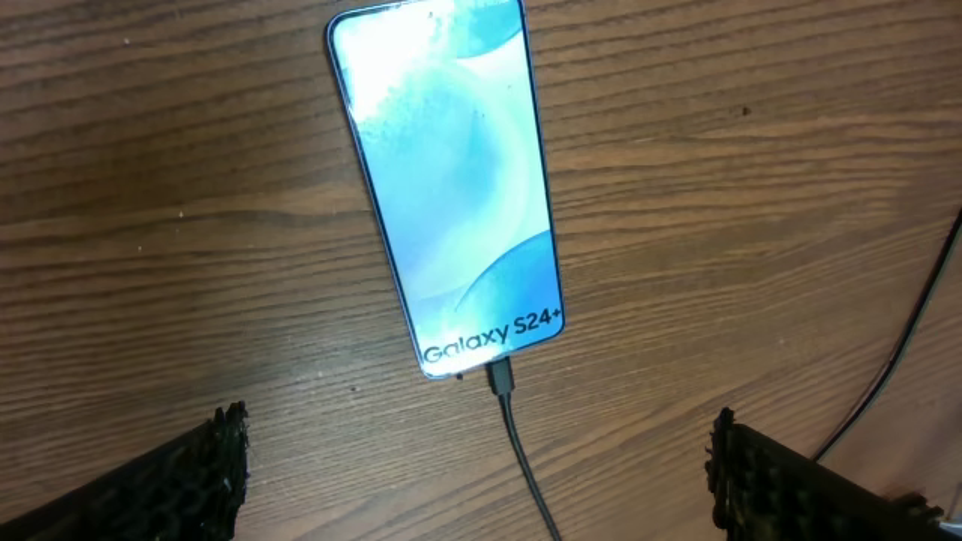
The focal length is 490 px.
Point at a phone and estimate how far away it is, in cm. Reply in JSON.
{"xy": [429, 54], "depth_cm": 18.2}
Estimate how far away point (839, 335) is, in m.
0.335
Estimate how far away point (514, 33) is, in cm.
18.9
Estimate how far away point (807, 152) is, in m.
0.268
